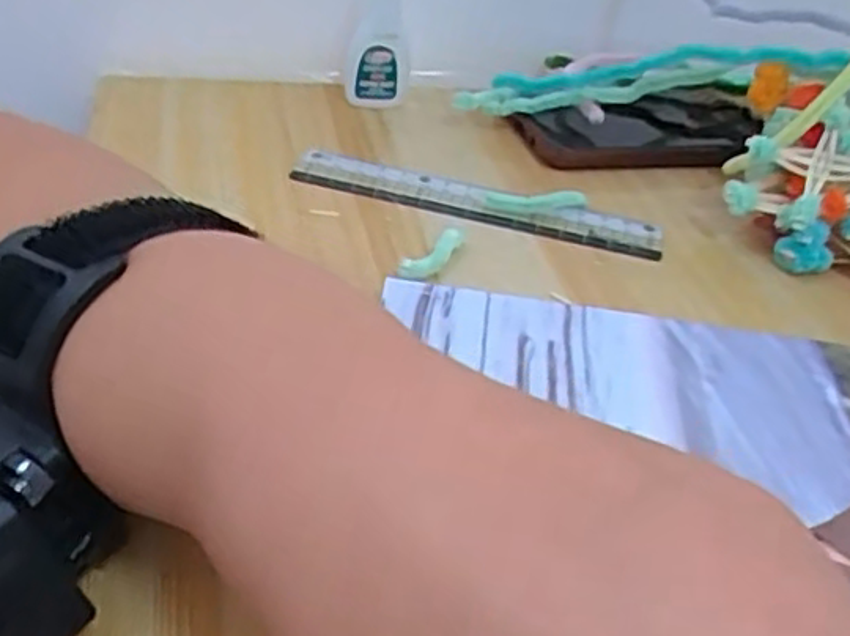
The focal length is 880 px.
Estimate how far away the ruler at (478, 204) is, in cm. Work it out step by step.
Edge pixels: (296, 162), (662, 244)
Physical size: about 16.1 cm
Size in pixels = sqrt((662 - 296)^2 + (244 - 162)^2) = 375 px
Distance from the camera = focal length * physical size / size in pixels = 880 * 16.1 / 375 = 37.8 cm
